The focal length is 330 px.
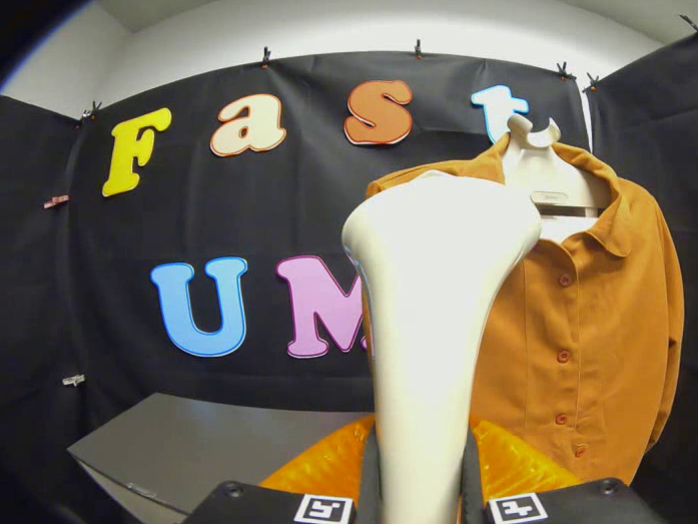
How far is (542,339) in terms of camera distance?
30.4 cm

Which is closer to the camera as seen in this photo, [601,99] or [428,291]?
[428,291]

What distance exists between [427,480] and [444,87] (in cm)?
110.1

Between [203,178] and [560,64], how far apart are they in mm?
1377

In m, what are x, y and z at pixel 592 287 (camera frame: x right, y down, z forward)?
(0.273, 0.030, 0.297)

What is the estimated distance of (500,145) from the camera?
34.4cm

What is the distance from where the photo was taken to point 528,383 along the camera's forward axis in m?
0.304

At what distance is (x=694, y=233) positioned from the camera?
0.477 metres

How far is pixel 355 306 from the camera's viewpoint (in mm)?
873

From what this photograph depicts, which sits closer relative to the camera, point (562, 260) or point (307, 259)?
point (562, 260)

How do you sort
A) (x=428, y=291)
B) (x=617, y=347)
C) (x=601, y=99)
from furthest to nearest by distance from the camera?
(x=601, y=99), (x=617, y=347), (x=428, y=291)

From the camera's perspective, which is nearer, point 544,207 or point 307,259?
point 544,207

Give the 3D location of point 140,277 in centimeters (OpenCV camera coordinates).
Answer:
(-67.1, 4.0, 88.6)

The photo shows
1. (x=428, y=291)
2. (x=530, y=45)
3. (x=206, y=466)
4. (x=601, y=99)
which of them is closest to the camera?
(x=428, y=291)

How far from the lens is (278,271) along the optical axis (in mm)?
879

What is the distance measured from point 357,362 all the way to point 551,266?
68.0 centimetres

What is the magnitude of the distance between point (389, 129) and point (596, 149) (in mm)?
740

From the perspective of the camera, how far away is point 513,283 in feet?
1.023

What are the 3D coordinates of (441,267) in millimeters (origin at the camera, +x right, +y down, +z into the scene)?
(32, 2, 110)

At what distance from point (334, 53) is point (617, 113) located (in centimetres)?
97.8

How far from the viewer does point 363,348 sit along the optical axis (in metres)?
0.870

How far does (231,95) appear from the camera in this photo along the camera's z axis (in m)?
0.884

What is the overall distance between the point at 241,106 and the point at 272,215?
1.417ft
